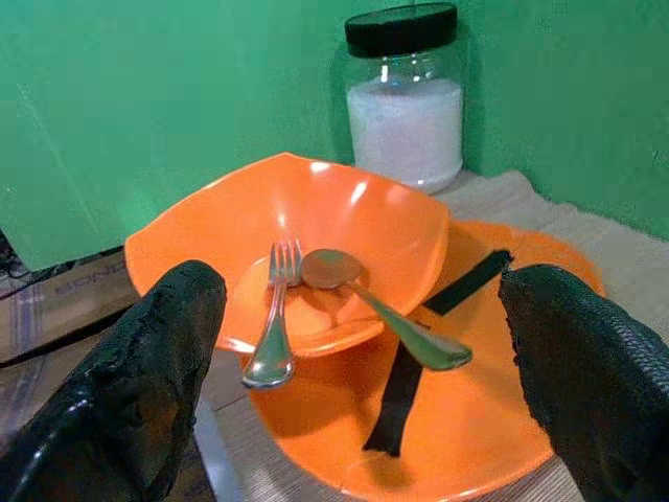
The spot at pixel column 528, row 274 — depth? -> around 0.091 meters
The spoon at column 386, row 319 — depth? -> around 0.200 meters
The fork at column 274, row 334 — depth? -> around 0.202 meters
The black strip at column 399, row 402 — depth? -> around 0.227 meters
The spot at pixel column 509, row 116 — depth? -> around 0.380 meters
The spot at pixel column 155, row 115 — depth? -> around 0.396 meters
